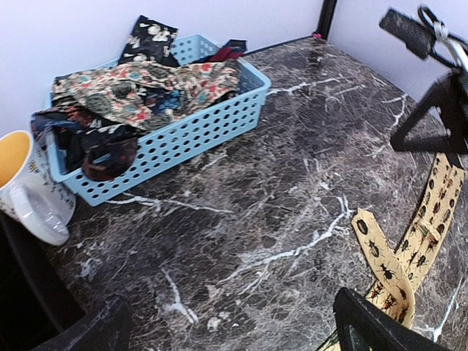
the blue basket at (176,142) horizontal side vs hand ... left
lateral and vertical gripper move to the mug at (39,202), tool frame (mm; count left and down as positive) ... [+207, +28]
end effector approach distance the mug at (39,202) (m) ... 0.125
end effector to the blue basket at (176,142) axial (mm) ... 229
